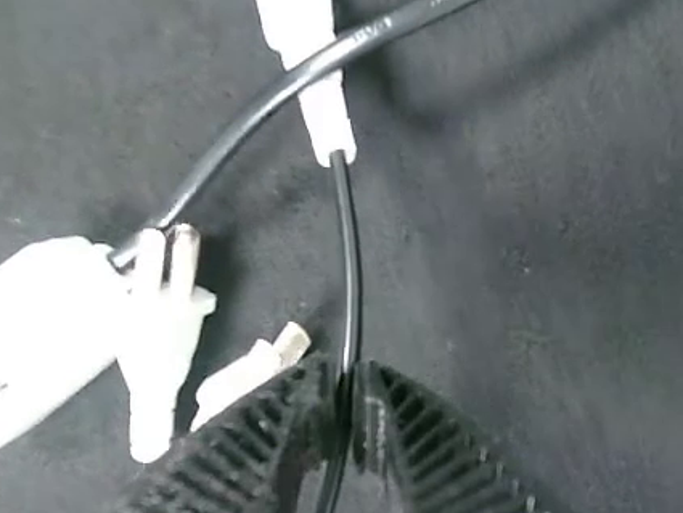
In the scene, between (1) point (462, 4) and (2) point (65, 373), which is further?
(2) point (65, 373)

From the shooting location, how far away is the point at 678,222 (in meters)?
0.144

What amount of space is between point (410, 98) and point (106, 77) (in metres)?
0.069

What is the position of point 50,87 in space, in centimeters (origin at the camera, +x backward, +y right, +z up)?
(-17.3, -6.6, 3.9)

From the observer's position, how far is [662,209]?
0.475 ft

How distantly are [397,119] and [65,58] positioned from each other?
0.254ft

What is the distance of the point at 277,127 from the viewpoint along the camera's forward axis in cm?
16.1

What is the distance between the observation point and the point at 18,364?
16.6cm

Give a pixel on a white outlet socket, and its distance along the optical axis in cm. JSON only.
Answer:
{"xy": [7, 343], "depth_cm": 16.5}

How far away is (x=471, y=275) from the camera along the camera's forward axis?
157 millimetres

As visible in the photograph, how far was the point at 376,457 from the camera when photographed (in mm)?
118

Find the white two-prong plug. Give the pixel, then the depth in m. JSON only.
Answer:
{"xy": [296, 15], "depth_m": 0.150}

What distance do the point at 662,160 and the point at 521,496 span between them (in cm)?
8.2

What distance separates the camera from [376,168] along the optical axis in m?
0.158

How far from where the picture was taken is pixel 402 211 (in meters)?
0.158

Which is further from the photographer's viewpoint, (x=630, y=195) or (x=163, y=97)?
(x=163, y=97)

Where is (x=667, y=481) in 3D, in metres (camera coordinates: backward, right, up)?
(-0.155, 0.071, -0.049)

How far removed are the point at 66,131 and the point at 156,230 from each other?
0.039m

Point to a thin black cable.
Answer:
(347, 246)
